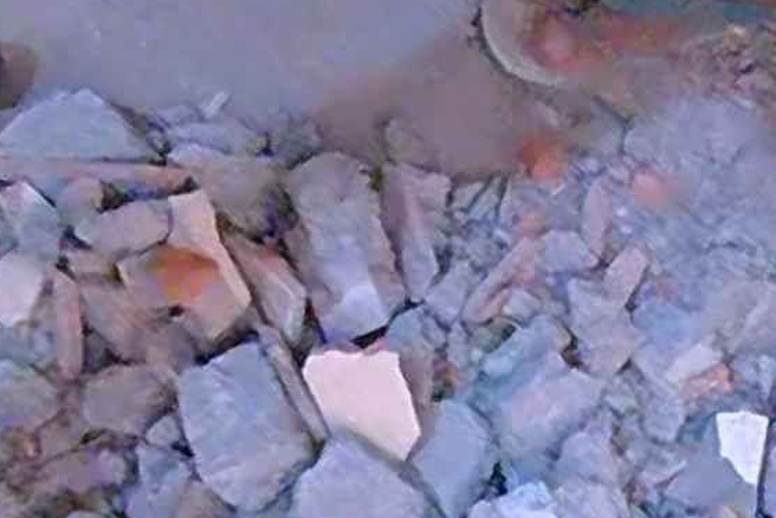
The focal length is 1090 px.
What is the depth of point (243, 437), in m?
0.457
